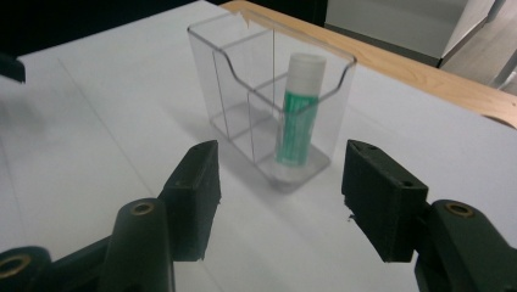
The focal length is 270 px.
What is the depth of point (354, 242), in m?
0.188
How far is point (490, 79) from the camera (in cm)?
133.3
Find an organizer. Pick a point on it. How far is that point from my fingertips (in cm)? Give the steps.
Where the fingertips would meet: pixel (279, 161), depth ≈ 11.2 cm
Organizer: pixel (244, 45), depth ≈ 21.0 cm
Ahead = object depth − fingertip depth = 21.0 − 11.2 = 9.8 cm
Right of the fingertips ≈ -2.0 cm
Down from the fingertips ≈ -8.6 cm
Straight-line distance = √(ahead² + right² + down²) = √(9.8² + (-2.0)² + (-8.6)²) = 13.2 cm
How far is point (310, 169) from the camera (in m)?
0.216
